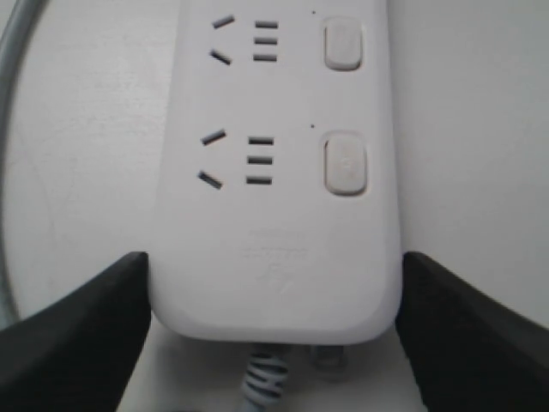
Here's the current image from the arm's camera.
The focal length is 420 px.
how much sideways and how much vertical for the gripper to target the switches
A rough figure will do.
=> 19 millimeters to the right and 35 millimeters up.
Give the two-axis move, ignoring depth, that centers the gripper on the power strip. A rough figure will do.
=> Needs 1 millimeter to the left and 24 millimeters up to point at the power strip.
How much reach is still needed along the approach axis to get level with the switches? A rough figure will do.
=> The switches: 16 millimeters.
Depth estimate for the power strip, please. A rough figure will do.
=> Somewhere near 116 millimeters.
